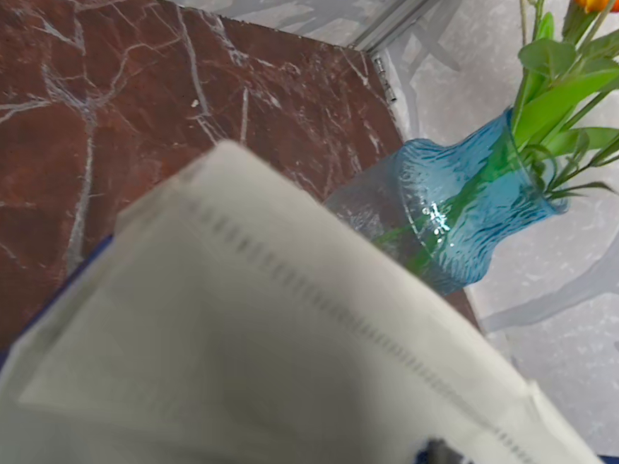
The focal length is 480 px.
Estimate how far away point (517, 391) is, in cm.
9.3
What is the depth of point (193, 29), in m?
0.427
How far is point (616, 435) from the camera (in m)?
0.519
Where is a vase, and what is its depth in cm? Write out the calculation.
Pixel: (441, 201)
Opposite edges: (406, 142), (490, 262)
Span in pixels = √((490 − 406)² + (262 − 142)²) = 146 px
Real span ≈ 11.3 cm
Depth = focal length × real span ÷ span in pixels = 480 × 11.3 ÷ 146 = 37.2 cm
